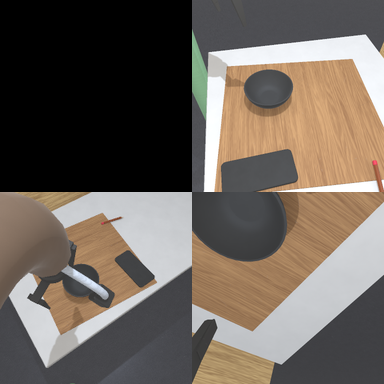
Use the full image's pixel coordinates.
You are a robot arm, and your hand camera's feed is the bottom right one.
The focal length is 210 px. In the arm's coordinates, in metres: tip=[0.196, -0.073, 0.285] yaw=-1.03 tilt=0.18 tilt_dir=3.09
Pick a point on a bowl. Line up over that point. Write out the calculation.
Bowl: pixel (234, 211)
Where the gripper would land: (323, 195)
Error right in the image ≈ -0.126 m
Error up in the image ≈ -0.027 m
Image right, in the arm's axes = (cos(yaw), sin(yaw)) = (cos(-1.03), sin(-1.03)) = (0.515, -0.857)
Image up, in the arm's axes = (-sin(yaw), cos(yaw)) = (0.857, 0.515)
Move = error right · image right + error up · image up = -0.126 · (0.515, -0.857) + (-0.027) · (0.857, 0.515) = (-0.088, 0.094) m
Target = tip + move = (0.196, -0.073) + (-0.088, 0.094) = (0.108, 0.021) m
Distance to move = √((-0.088)² + 0.094²) = 0.129 m
Lined up to begin with (within 0.02 m)? 0.129 ≥ 0.02, so no
